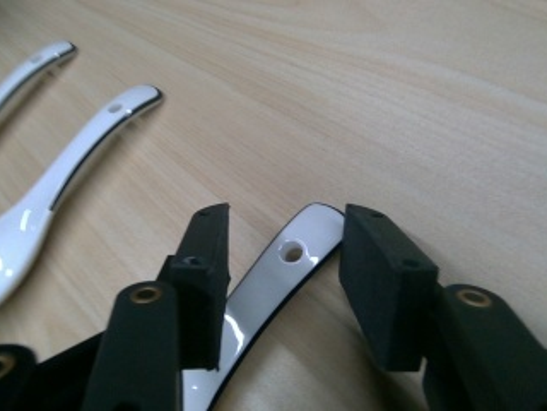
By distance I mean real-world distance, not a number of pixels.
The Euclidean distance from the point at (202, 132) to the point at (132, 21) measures 97 millimeters.
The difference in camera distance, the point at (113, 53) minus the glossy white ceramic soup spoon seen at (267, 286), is 84 millimeters.
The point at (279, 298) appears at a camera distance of 104 millimeters.
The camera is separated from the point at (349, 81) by 138 millimeters.
